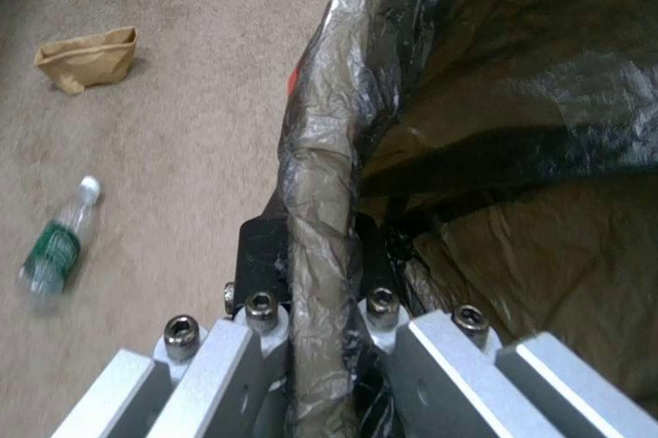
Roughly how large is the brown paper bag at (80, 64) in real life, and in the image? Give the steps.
Physical size ~ 16.7 cm
Opposite edges: (45, 72), (133, 54)
Apparent size = sqrt((133 - 45)**2 + (72 - 54)**2) = 90 px
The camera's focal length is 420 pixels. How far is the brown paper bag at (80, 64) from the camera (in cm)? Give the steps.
Distance from the camera = focal length * physical size / apparent size = 420 * 16.7 / 90 = 77.9 cm
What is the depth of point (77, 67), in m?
0.801
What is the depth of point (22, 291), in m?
0.597
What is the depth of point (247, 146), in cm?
72.6
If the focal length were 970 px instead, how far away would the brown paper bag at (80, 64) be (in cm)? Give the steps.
Distance from the camera = focal length * physical size / apparent size = 970 * 16.7 / 90 = 180.0 cm
